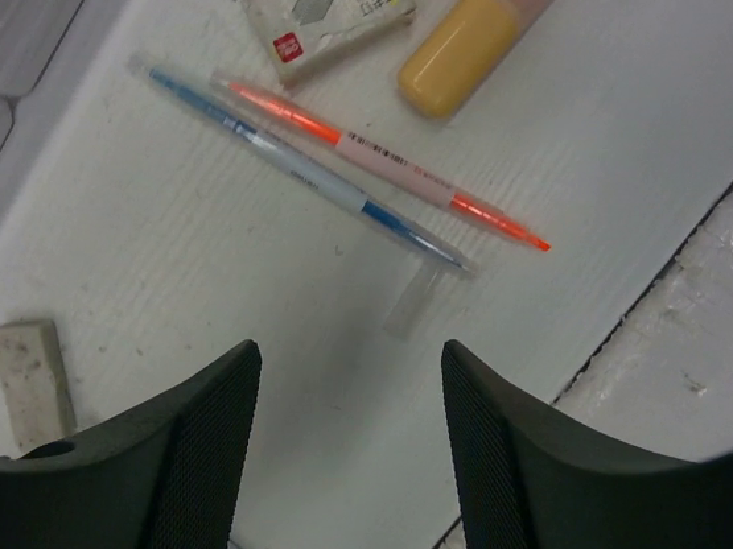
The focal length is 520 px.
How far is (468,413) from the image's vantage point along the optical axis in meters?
0.110

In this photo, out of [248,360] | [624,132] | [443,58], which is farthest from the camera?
[624,132]

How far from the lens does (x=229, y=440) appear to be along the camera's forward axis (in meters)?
0.115

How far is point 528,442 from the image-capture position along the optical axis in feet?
0.241

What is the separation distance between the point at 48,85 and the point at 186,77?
5.2 centimetres

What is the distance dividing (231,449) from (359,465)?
0.392 ft

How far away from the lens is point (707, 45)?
0.639 feet

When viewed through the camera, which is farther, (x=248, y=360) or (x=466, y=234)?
(x=466, y=234)

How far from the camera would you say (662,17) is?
7.59 inches

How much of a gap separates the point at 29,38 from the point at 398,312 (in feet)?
0.533

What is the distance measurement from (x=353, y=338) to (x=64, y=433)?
0.126 meters

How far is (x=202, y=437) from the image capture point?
0.098 m

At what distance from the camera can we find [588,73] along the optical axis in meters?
0.196

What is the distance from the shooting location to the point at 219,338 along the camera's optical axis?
0.701 feet

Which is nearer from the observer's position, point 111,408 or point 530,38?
point 530,38

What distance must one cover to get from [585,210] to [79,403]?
0.226 m

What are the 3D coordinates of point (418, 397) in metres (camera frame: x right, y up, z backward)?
(0.022, -0.053, -0.219)

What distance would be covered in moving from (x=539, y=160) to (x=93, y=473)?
187 millimetres

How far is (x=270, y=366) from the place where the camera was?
0.216m

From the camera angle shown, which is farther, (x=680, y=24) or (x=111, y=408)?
(x=111, y=408)

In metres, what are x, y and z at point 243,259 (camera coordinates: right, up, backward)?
(-0.049, 0.006, -0.208)

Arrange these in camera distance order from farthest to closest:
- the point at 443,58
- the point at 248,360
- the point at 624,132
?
the point at 624,132, the point at 443,58, the point at 248,360

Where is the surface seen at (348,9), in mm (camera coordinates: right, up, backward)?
(-6, 90, -178)
